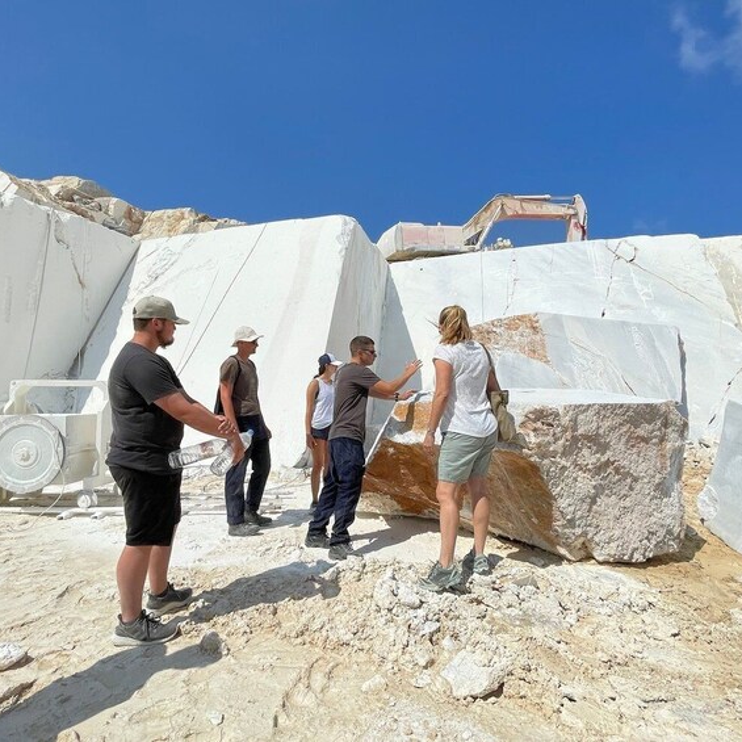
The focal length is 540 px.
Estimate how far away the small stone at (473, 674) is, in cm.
192.8
